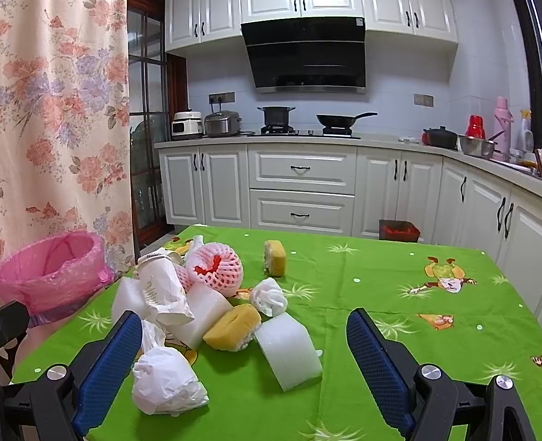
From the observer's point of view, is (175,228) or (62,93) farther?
(175,228)

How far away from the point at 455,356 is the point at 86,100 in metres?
1.028

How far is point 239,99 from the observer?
7.762ft

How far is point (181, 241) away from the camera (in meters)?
0.676

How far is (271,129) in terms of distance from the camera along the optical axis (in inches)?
81.14

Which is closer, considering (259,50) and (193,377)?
(193,377)

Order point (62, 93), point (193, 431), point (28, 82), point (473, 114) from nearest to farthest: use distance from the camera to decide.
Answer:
point (193, 431) < point (28, 82) < point (62, 93) < point (473, 114)

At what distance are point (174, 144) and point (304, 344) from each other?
2.075 m

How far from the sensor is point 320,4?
1.628 metres

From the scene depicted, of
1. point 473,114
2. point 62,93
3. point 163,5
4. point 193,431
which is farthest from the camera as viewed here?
point 163,5

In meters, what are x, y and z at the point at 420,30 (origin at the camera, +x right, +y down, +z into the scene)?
(1.103, -1.366, 1.494)

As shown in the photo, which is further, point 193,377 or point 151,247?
point 151,247

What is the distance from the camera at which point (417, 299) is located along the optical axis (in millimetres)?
427

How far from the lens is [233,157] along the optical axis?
6.495 ft

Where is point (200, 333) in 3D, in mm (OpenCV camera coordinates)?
(-89, 143, 335)

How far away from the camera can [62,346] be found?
30.9 centimetres

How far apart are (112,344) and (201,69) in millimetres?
2783

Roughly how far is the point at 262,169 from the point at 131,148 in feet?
3.741

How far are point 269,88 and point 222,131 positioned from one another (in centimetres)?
57.6

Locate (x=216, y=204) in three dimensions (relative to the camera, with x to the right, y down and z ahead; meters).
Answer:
(-0.412, -0.121, 2.138)

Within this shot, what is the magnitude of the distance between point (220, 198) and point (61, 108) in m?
1.546

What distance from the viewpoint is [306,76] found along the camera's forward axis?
6.734 feet

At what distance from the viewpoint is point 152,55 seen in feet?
6.940
